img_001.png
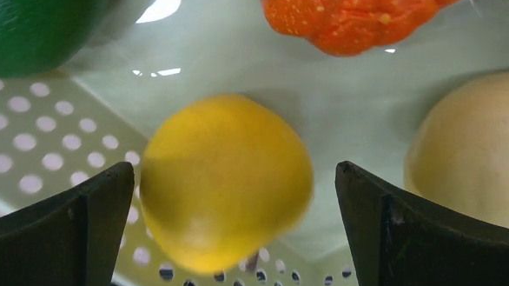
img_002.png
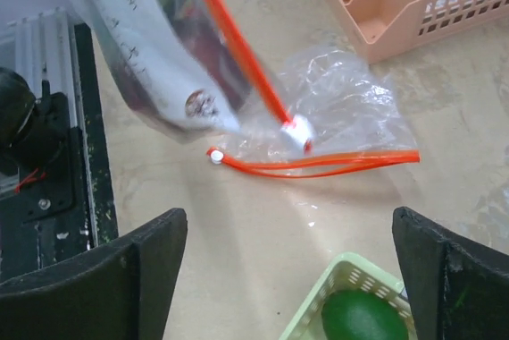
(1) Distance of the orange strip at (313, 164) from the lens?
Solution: 406mm
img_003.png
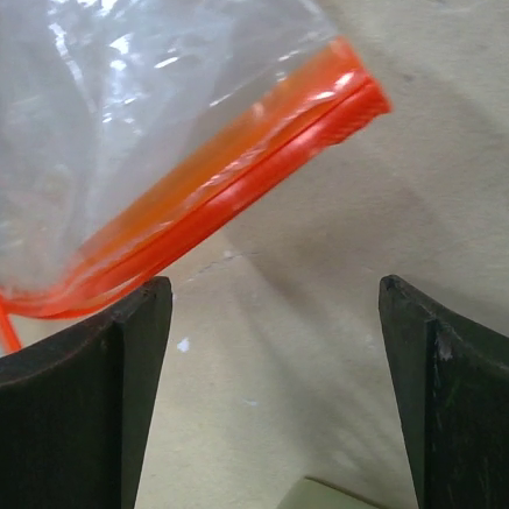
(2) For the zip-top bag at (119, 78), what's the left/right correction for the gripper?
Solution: left 61mm
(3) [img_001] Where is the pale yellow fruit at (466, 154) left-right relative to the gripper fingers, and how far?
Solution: right 82mm
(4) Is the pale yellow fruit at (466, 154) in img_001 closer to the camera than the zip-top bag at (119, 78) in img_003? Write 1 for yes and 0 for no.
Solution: 1
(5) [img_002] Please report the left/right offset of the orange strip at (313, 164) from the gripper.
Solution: right 26mm
